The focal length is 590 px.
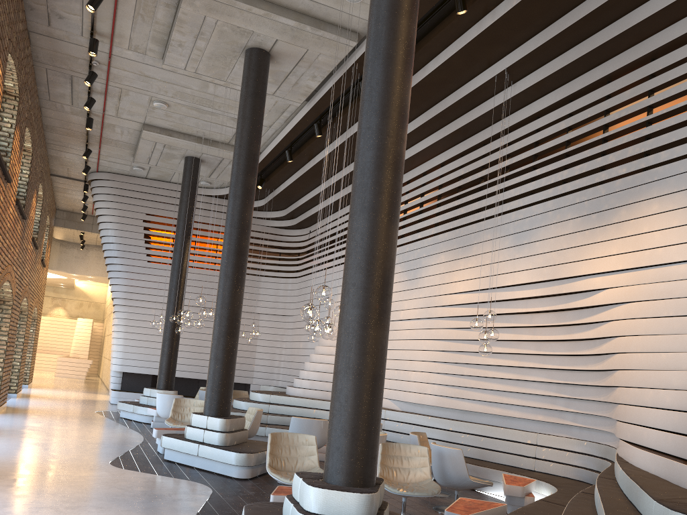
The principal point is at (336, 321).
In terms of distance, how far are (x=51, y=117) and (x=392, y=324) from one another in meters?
8.28

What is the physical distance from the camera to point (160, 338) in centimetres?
1618

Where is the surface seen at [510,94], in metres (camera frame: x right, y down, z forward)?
(2.36, -3.08, 8.04)

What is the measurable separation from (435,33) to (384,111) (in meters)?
4.22

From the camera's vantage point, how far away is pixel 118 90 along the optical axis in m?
10.7

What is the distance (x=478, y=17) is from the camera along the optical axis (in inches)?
284

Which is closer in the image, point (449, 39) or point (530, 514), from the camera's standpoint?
point (530, 514)

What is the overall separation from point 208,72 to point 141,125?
3455mm

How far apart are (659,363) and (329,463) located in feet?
11.8

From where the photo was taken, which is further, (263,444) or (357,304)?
(263,444)

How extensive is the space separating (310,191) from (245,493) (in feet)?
30.2

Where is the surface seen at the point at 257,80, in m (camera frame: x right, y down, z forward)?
(-1.13, -3.46, 8.50)

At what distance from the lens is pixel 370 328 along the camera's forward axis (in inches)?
163

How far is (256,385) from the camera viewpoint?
1638cm

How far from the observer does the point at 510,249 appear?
321 inches

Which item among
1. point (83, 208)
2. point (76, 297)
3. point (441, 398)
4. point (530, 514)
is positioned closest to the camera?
point (530, 514)

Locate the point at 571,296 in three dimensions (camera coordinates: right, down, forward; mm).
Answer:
(2850, -300, 7163)

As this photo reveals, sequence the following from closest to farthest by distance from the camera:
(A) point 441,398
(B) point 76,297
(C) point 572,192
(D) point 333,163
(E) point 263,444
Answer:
(C) point 572,192, (E) point 263,444, (A) point 441,398, (D) point 333,163, (B) point 76,297

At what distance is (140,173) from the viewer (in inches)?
612

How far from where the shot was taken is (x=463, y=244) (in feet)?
30.2

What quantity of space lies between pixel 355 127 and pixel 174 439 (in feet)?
20.3

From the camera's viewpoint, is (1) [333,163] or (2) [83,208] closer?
(1) [333,163]

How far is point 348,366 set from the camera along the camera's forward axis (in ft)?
13.6
